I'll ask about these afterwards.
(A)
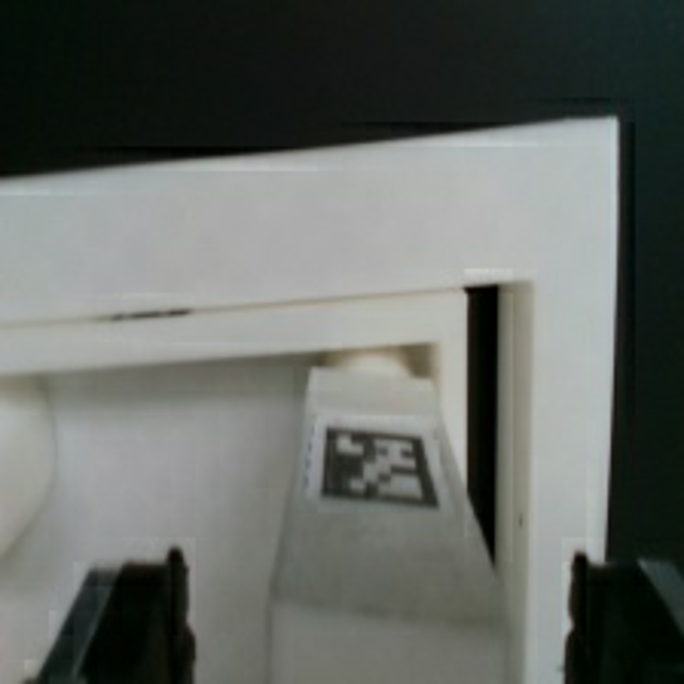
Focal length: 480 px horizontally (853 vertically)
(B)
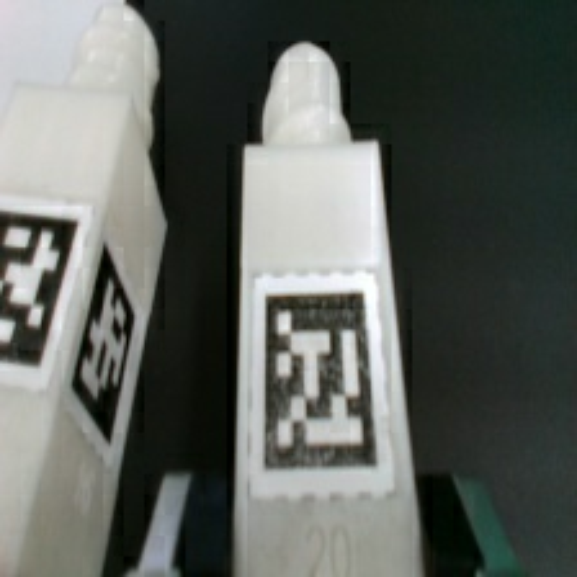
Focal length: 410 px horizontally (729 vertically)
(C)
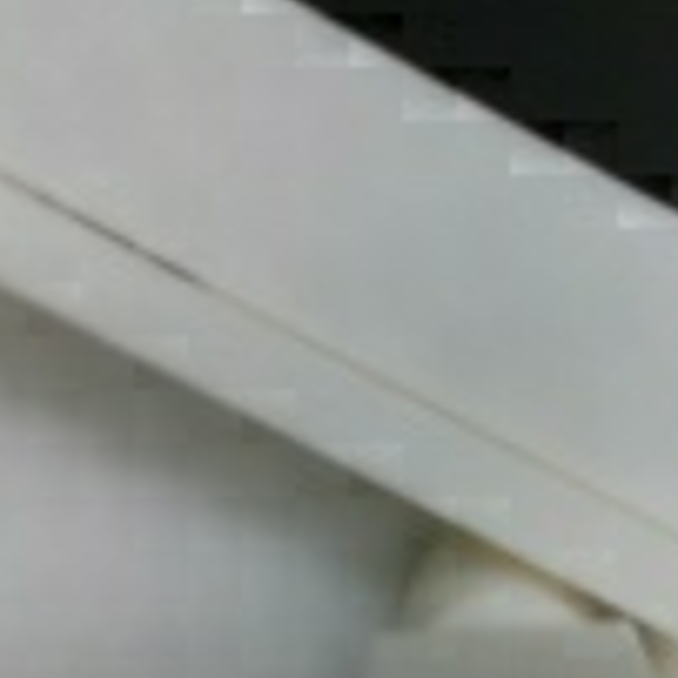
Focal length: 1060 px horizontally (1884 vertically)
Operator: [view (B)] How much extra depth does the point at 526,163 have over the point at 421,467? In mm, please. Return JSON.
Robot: {"estimate_mm": 29}
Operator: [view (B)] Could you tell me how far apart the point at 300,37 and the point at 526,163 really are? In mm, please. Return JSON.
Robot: {"estimate_mm": 80}
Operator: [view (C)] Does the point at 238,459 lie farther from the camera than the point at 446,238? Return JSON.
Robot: {"estimate": true}
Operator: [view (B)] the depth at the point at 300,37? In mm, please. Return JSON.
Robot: {"estimate_mm": 149}
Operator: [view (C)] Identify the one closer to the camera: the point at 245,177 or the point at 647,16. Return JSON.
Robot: {"estimate": "point at 245,177"}
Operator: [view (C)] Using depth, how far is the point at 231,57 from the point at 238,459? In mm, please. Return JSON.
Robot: {"estimate_mm": 41}
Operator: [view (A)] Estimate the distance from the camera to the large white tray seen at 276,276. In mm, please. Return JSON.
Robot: {"estimate_mm": 115}
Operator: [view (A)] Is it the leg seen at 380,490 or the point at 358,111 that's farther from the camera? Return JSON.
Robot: {"estimate": "point at 358,111"}
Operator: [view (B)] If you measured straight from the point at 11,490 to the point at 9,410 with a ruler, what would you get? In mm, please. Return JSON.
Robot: {"estimate_mm": 9}
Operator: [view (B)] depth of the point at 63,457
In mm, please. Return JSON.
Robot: {"estimate_mm": 77}
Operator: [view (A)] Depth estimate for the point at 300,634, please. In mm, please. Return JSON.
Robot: {"estimate_mm": 60}
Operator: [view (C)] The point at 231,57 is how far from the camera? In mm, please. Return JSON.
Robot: {"estimate_mm": 120}
